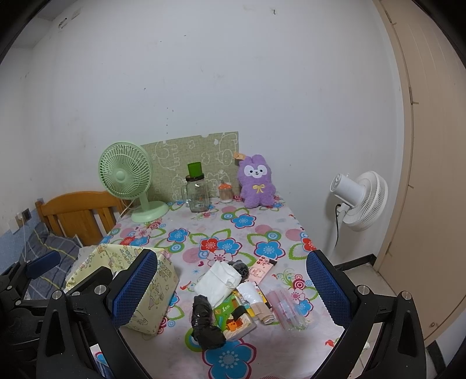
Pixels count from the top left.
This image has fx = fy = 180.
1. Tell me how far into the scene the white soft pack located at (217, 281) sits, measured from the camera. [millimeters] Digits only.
315
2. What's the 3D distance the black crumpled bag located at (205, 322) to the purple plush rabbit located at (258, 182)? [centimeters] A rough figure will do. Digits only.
53
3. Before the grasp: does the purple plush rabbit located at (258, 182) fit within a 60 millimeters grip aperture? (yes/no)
no
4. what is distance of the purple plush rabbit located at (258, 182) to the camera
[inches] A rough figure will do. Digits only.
26
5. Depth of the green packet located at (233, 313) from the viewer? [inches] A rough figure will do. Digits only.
10
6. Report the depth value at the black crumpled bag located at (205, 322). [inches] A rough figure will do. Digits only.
9
